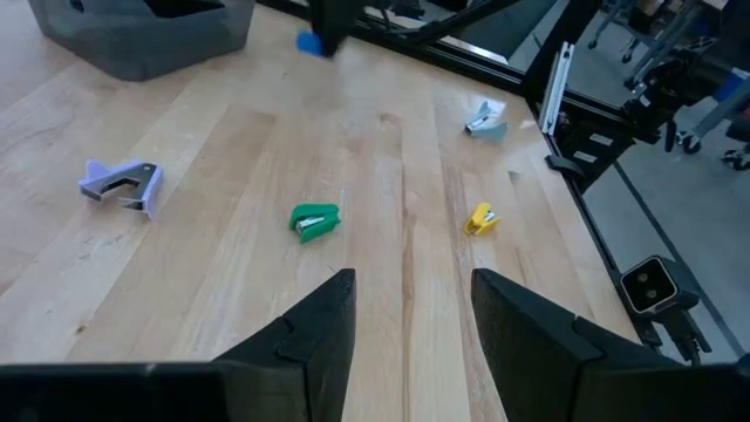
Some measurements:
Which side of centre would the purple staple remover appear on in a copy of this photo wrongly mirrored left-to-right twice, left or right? left
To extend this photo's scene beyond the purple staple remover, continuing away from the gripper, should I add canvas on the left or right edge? left
